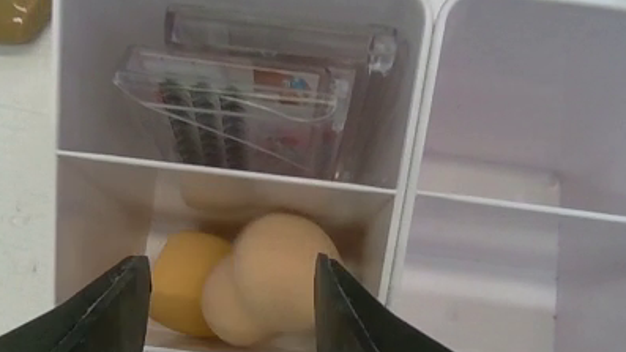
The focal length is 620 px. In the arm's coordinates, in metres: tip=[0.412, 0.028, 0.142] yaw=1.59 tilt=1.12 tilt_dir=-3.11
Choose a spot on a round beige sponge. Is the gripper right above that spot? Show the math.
Round beige sponge: at (278, 250)
Spot straight below the gripper: (241, 291)
Error right in the image ~ 0.011 m
Error up in the image ~ 0.013 m
Image right, in the arm's axes = (cos(yaw), sin(yaw)) = (cos(1.59), sin(1.59)) = (-0.019, 1.000)
Image up, in the arm's axes = (-sin(yaw), cos(yaw)) = (-1.000, -0.019)
Move = error right * image right + error up * image up = 0.011 * (-0.019, 1.000) + 0.013 * (-1.000, -0.019) = (-0.013, 0.011) m
New position = tip + move = (0.412, 0.028) + (-0.013, 0.011) = (0.399, 0.039) m
Distance to move = sqrt((-0.013)**2 + 0.011**2) = 0.017 m
Lined up (within 0.02 m)? 0.017 < 0.02, so yes
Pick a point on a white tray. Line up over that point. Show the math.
White tray: at (565, 231)
Spot straight below the gripper: (241, 291)
Error right in the image ~ 0.095 m
Error up in the image ~ 0.016 m
Image right, in the arm's axes = (cos(yaw), sin(yaw)) = (cos(1.59), sin(1.59)) = (-0.019, 1.000)
Image up, in the arm's axes = (-sin(yaw), cos(yaw)) = (-1.000, -0.019)
Move = error right * image right + error up * image up = 0.095 * (-0.019, 1.000) + 0.016 * (-1.000, -0.019) = (-0.018, 0.095) m
New position = tip + move = (0.412, 0.028) + (-0.018, 0.095) = (0.394, 0.123) m
Distance to move = sqrt((-0.018)**2 + 0.095**2) = 0.097 m
Already lined up (within 0.02 m)? 0.097 >= 0.02, so no
